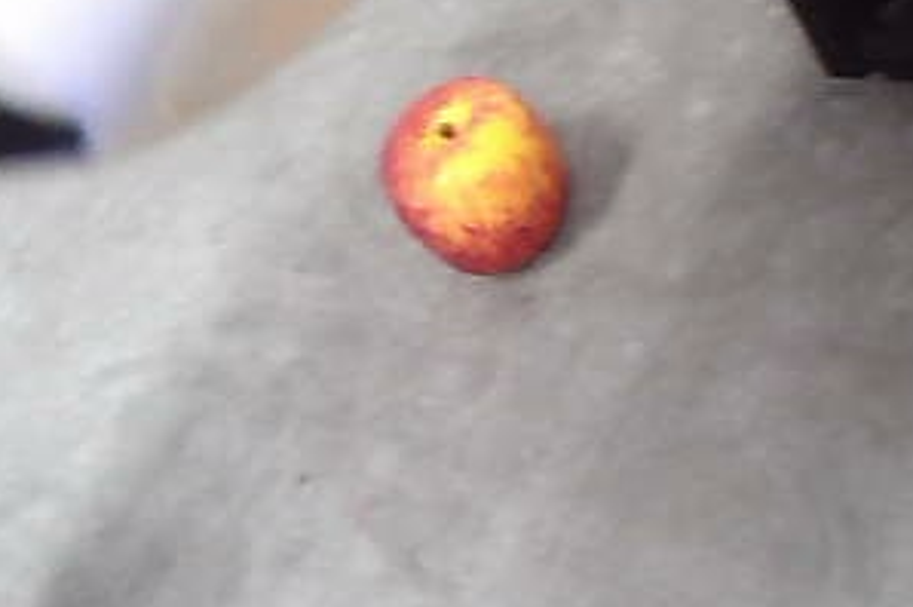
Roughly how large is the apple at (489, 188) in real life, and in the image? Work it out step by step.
Real span ≈ 7.7 cm
Opposite edges: (409, 108), (546, 244)
Span in pixels = sqrt((546 - 409)^2 + (244 - 108)^2) = 193 px
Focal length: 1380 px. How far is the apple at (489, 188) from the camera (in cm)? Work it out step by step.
Depth = focal length * real span / span in pixels = 1380 * 7.7 / 193 = 55.1 cm
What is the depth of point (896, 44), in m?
0.502
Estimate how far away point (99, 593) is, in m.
0.611
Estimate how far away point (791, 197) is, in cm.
51.3
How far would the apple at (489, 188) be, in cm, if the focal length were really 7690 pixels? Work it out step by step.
Depth = focal length * real span / span in pixels = 7690 * 7.7 / 193 = 306.8 cm
